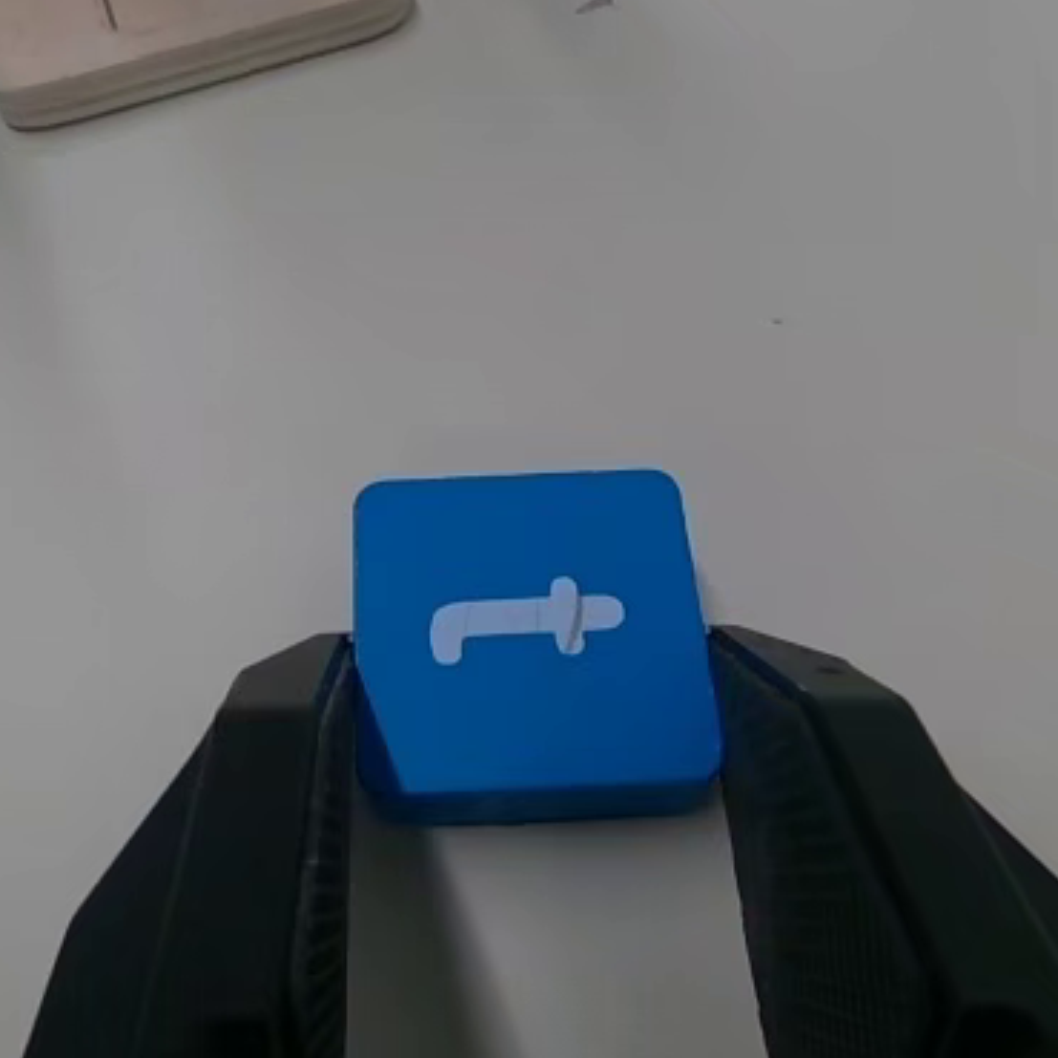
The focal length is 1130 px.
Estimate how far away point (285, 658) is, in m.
0.094
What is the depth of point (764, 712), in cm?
8.5
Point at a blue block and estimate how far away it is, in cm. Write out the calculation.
Position in the image: (531, 632)
Endpoints: (357, 655), (707, 640)
Apparent size = √((707 - 357)² + (655 - 640)²) = 350 px
Real size ≈ 3.1 cm
Depth = focal length × real size / apparent size = 1130 × 3.1 / 350 = 10.0 cm
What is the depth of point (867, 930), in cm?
6.5
